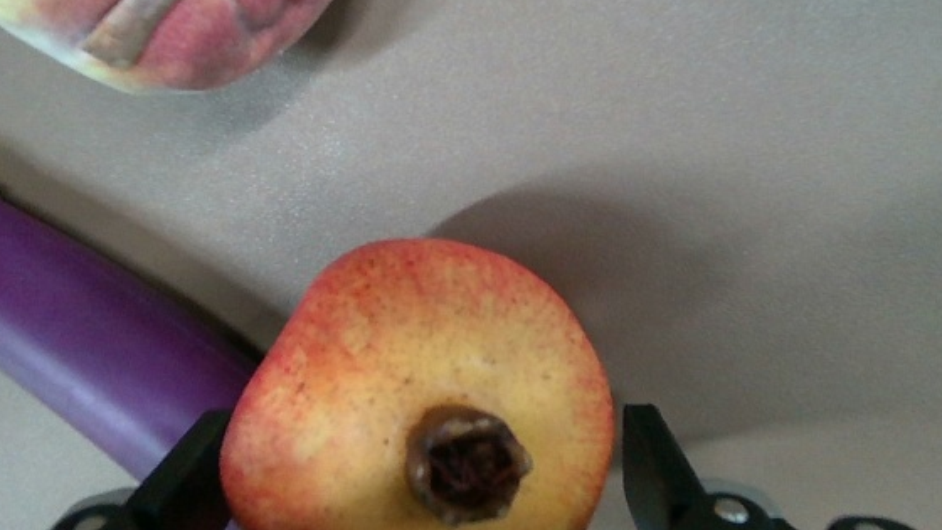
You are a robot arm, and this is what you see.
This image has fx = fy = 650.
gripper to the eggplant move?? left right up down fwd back Left: 7.8cm, up: 2.0cm and back: 0.4cm
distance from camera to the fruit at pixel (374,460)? 9.8cm
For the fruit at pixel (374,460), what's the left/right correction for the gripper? Left: 0.5cm
